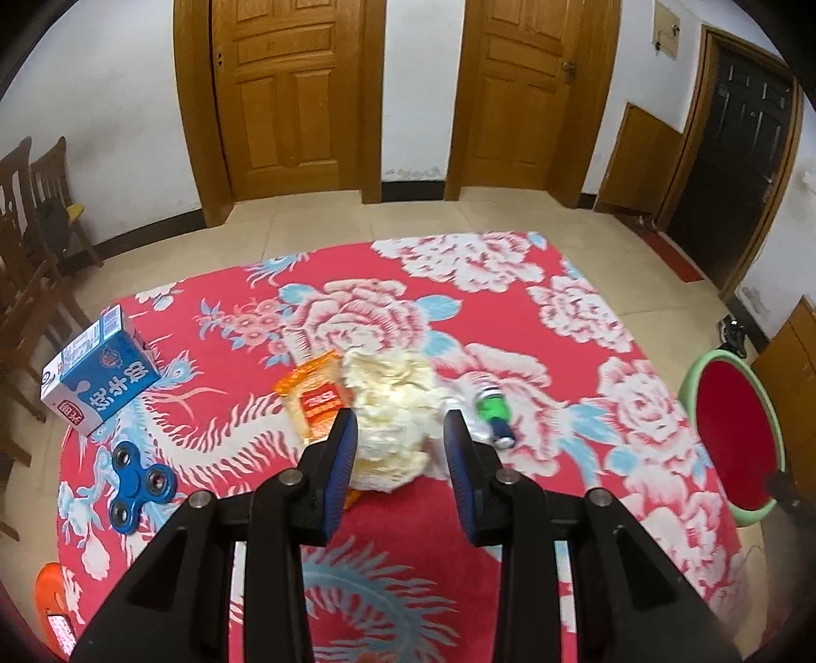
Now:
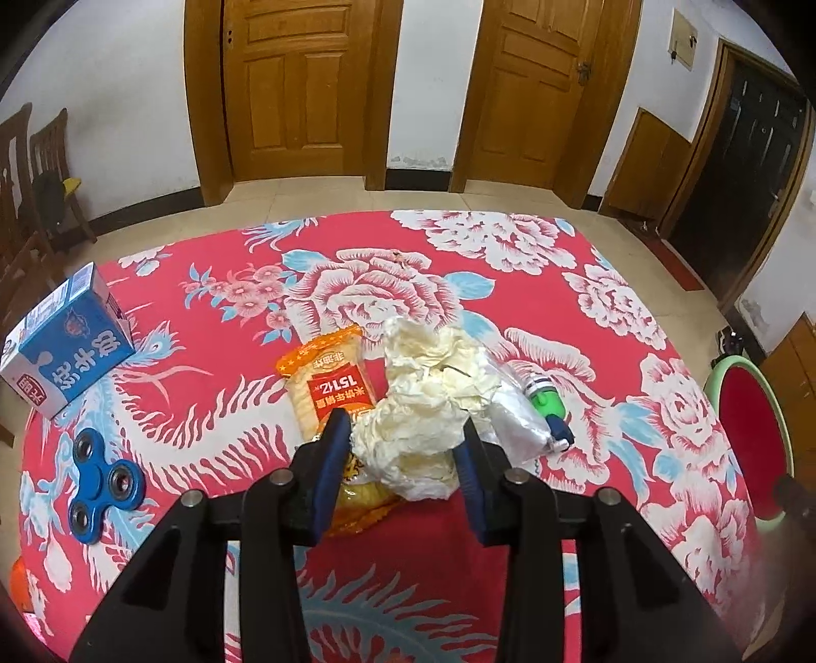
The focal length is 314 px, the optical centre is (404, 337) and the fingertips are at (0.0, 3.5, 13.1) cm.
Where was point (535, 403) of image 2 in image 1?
[480, 408]
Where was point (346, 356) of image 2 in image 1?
[326, 376]
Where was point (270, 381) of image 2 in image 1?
[273, 396]
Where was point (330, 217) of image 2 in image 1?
[319, 251]
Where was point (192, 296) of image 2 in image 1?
[205, 328]
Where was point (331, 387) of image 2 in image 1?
[316, 401]
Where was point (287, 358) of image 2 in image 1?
[283, 381]
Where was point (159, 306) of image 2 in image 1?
[177, 337]
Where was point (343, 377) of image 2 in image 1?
[325, 392]
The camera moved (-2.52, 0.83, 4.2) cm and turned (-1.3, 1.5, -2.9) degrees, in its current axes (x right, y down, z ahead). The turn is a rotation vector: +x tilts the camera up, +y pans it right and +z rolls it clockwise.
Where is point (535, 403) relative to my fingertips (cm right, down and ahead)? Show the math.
Same point in image 1: (480, 408)
Lens distortion: too large to triangulate
Depth by eye ≈ 14.8 cm
Right of the camera ≈ 6.7 cm
Down from the camera ≈ 3.4 cm
Offset = (right, down, depth) - fingertips = (6.7, 3.4, 14.8) - (0.0, 3.5, 13.1) = (6.7, -0.1, 1.7) cm
Would closing now pinch that exact spot? no
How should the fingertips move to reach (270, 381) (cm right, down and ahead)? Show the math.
Same point in image 1: (273, 396)
Lens distortion: small
Without the rotation = (273, 396) rotated by (1.3, -1.5, 2.9) degrees = (261, 382)
Shift in x = 261 - 270 = -9 px, too small to triangulate
Depth by eye ≈ 16.2 cm
Right of the camera ≈ -7.4 cm
Down from the camera ≈ 2.4 cm
Offset = (right, down, depth) - fingertips = (-7.4, 2.4, 16.2) - (0.0, 3.5, 13.1) = (-7.4, -1.1, 3.1) cm
Would closing now pinch that exact spot? no
